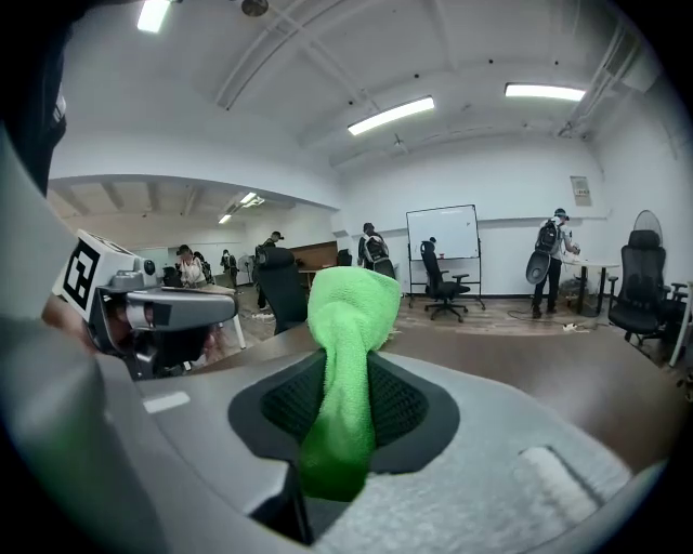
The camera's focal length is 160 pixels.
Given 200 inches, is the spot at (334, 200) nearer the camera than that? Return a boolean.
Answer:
True
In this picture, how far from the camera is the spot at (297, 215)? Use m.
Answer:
4.731 meters or so.
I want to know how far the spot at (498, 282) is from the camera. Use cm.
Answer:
I'd estimate 232.2 centimeters.
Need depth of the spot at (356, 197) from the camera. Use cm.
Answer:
The spot at (356, 197) sits about 354.9 centimeters away.
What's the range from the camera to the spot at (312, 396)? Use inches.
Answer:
I'd say 3.2 inches.
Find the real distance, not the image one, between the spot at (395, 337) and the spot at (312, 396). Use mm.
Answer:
Best guess: 475 millimeters.
